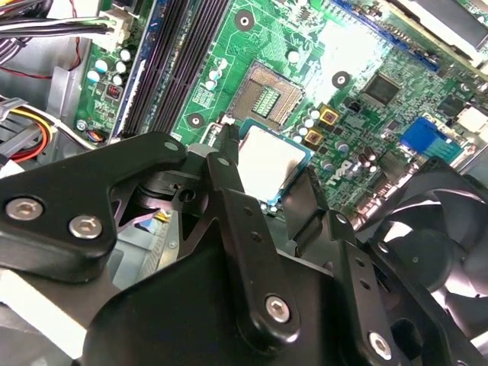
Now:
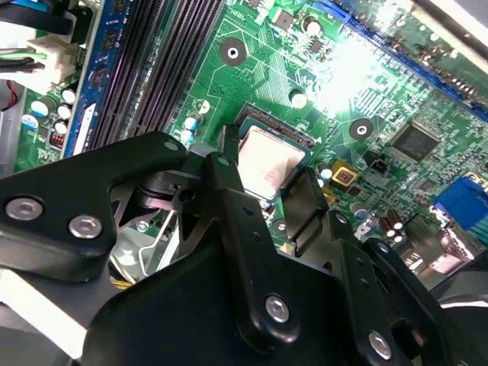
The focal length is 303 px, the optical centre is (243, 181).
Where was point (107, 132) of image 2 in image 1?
[150, 84]
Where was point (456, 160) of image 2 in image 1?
[414, 104]
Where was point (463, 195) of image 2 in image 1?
[423, 133]
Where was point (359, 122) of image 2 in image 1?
[339, 73]
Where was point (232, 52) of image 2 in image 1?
[244, 20]
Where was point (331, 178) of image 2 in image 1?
[319, 118]
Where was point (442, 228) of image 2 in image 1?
[408, 162]
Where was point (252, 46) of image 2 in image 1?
[258, 16]
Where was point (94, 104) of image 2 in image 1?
[144, 60]
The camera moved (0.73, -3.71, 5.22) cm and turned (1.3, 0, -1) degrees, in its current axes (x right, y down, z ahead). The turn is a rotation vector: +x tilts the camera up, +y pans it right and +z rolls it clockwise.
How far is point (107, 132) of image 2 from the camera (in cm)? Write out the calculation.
In image 1: (150, 84)
Lens distortion: small
Without the rotation = (150, 84) rotated by (-1.3, 0, 1) degrees = (152, 90)
Shift in x = 152 - 107 = 45 px
Pixels from centre = 152 - 243 = -91 px
Depth = (focal length * move right - pixels from centre * move ahead) / shift = (303 * 0.73 - (-91) * 5.22) / 45 = (221.19 - (-475.02)) / 45 = 696.21 / 45 = 15.5 cm
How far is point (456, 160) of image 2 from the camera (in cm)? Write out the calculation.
In image 1: (414, 104)
Lens distortion: small
Without the rotation = (414, 104) rotated by (-1.3, 0, 1) degrees = (414, 114)
Shift in y = 114 - 160 = -46 px
Pixels from centre = 114 - 181 = -67 px
Depth = (focal length * move down - pixels from centre * move ahead) / shift = (303 * (-3.71) - (-67) * 5.22) / (-46) = (-1124.13 - (-349.74)) / (-46) = -774.39 / (-46) = 16.8 cm
